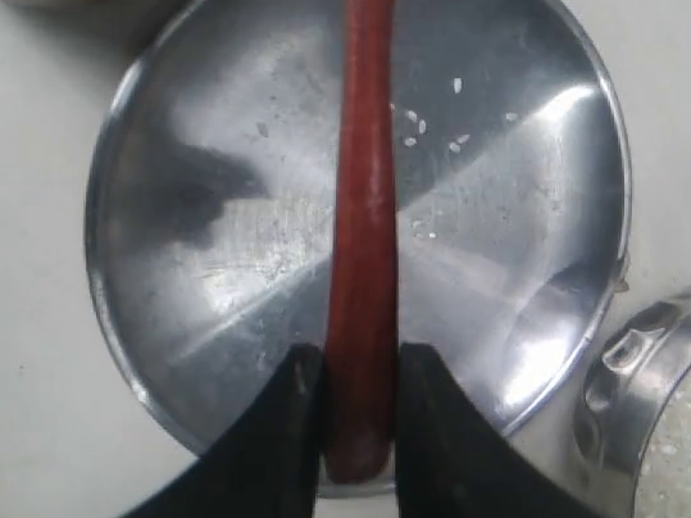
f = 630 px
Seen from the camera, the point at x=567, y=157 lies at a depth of 24.7 centimetres.
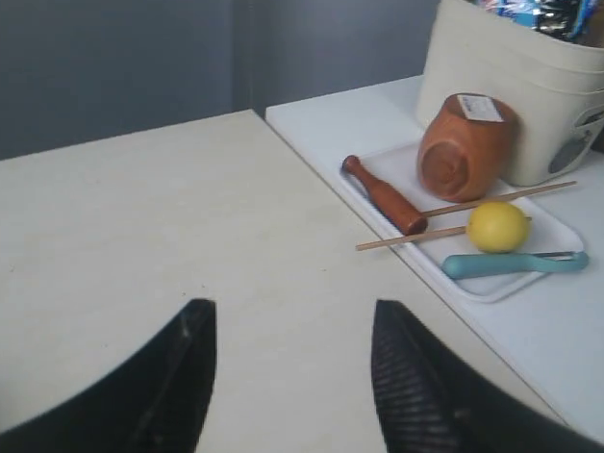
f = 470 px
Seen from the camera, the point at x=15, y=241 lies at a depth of 50.7 centimetres.
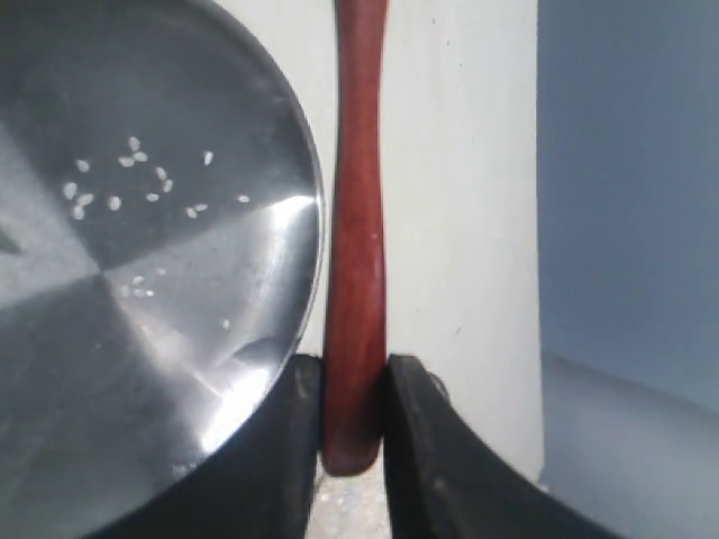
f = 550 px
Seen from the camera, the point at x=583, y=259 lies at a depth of 88.7 centimetres.
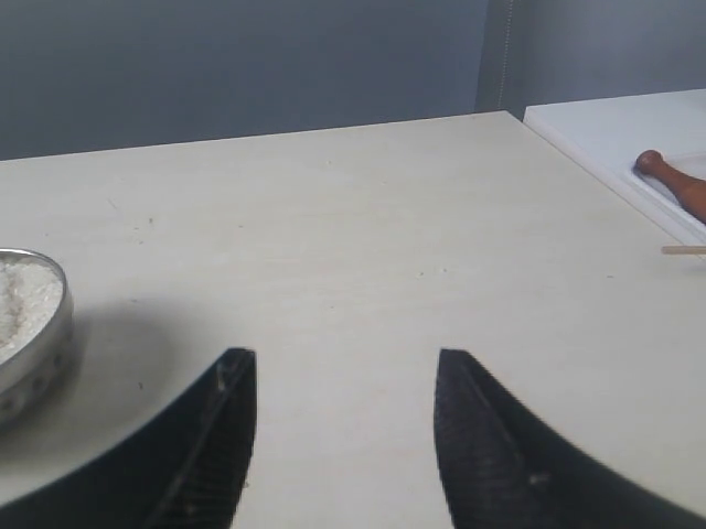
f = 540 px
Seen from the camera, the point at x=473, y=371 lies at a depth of 10.4 centimetres.
